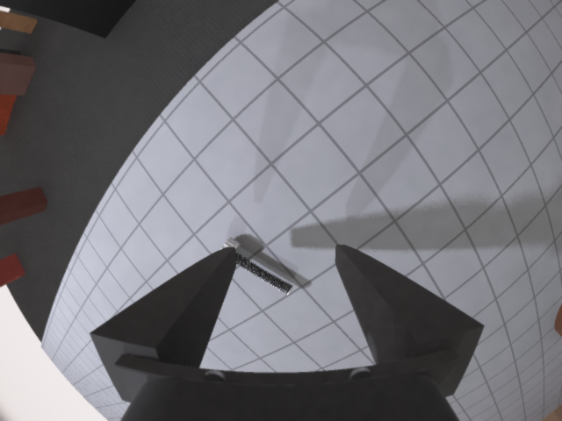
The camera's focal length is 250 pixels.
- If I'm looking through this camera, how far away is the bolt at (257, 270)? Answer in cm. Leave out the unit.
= 20.0
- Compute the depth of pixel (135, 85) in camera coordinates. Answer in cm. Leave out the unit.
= 106.0
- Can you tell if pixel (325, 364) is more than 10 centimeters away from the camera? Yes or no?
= yes
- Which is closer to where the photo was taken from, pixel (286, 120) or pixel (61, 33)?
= pixel (286, 120)
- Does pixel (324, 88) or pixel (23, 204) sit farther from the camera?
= pixel (23, 204)
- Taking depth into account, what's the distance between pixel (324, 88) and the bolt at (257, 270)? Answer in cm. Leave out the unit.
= 15.1
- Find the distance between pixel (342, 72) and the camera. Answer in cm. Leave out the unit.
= 16.7
